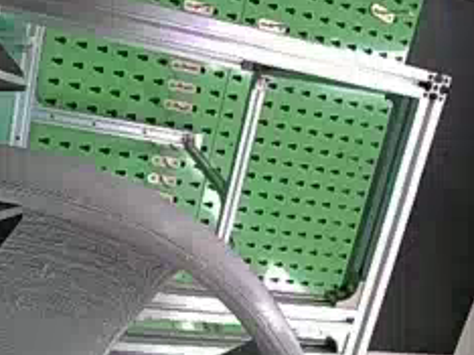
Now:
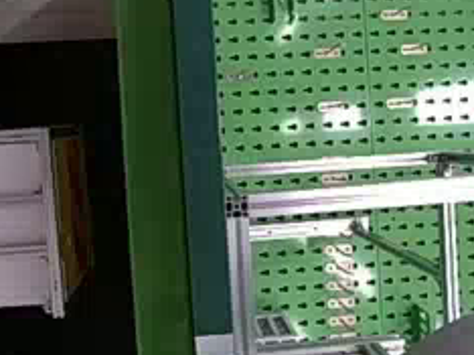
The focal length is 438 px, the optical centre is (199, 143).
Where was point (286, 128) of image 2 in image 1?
hidden
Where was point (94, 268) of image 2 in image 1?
out of view
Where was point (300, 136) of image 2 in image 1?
hidden
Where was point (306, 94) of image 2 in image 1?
out of view
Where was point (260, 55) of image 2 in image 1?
out of view
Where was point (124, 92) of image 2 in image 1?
out of view
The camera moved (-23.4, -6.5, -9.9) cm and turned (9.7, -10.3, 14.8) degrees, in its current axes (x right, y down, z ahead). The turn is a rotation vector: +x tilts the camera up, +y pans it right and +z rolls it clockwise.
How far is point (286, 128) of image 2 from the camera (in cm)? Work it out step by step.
Same point in image 1: hidden, so can't triangulate
Depth by eye ≈ 121.8 cm
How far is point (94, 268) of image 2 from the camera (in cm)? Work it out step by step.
Same point in image 1: out of view, so can't triangulate
Depth by eye ≈ 122.6 cm
